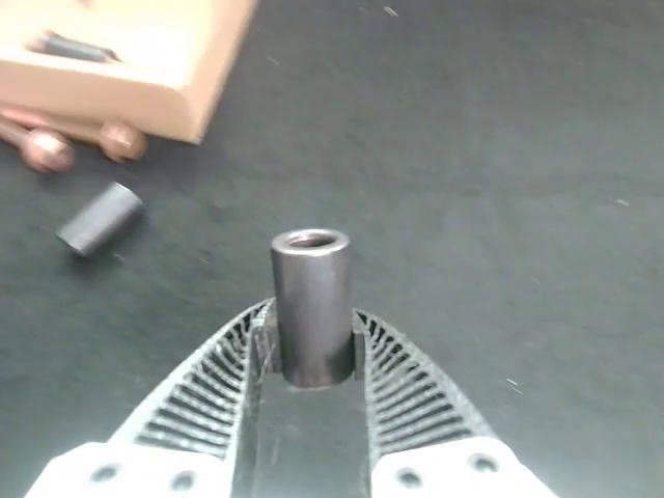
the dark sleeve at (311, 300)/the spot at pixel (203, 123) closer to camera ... dark sleeve at (311, 300)
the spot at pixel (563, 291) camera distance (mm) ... 231
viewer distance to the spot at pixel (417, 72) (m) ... 0.294
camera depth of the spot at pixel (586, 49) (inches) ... 12.3
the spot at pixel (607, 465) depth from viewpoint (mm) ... 196
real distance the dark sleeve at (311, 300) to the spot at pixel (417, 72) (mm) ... 227
